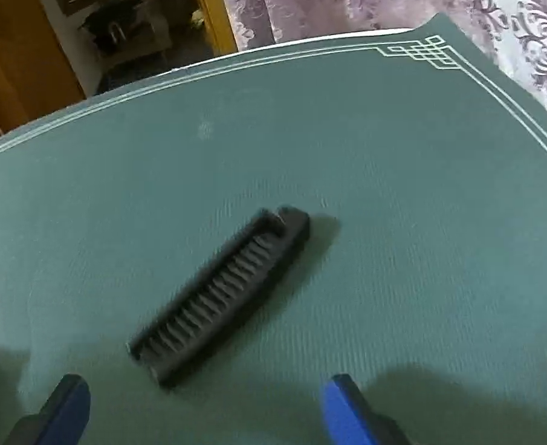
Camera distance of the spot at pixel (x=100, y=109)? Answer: 34.8 cm.
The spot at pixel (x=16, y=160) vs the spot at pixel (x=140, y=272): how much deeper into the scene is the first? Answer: 13.2 cm.
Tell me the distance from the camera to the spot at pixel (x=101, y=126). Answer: 32.1 cm.
